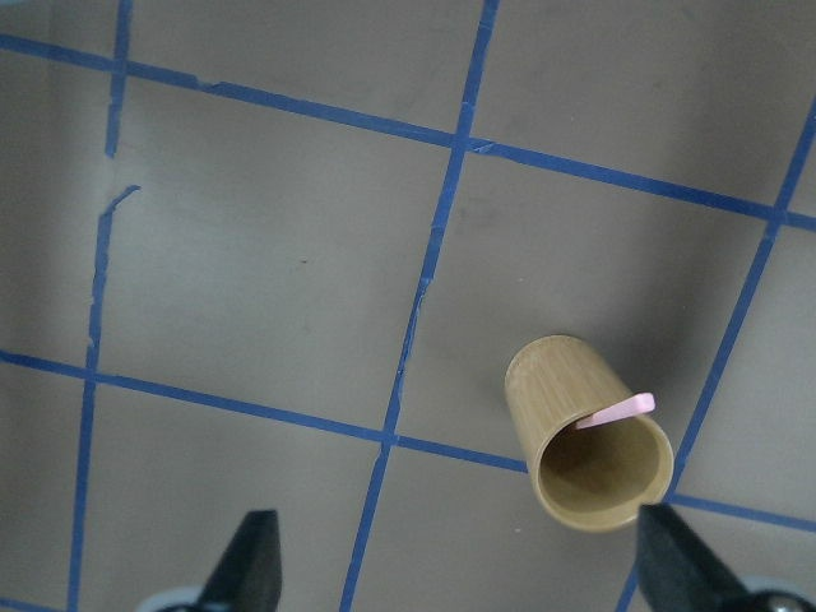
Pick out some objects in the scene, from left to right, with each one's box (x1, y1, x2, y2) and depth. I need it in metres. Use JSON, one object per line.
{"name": "beige cup", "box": [505, 335, 673, 532], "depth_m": 0.391}
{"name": "pink plastic strip", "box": [575, 393, 655, 430], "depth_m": 0.246}

